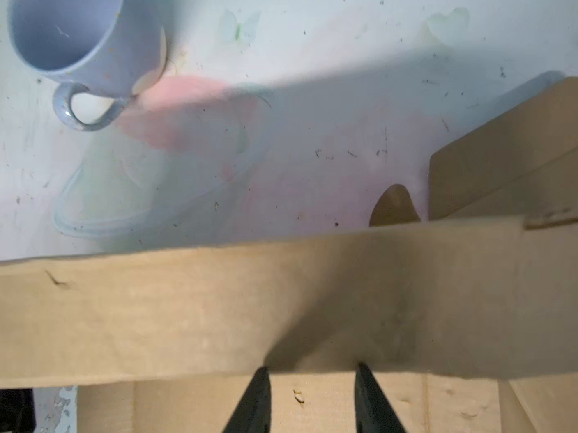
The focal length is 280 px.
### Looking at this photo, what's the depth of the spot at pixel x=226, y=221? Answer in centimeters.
The camera is 27.2 cm from the spot at pixel x=226, y=221.

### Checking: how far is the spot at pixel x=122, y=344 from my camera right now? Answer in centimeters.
Looks like 9.8 cm.

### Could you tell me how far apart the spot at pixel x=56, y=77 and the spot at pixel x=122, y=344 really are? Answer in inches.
approx 9.6 in

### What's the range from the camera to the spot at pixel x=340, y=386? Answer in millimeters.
About 227 mm from the camera.

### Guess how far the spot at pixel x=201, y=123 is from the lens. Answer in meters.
0.290 m, roughly.

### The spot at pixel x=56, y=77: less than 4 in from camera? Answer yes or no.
no

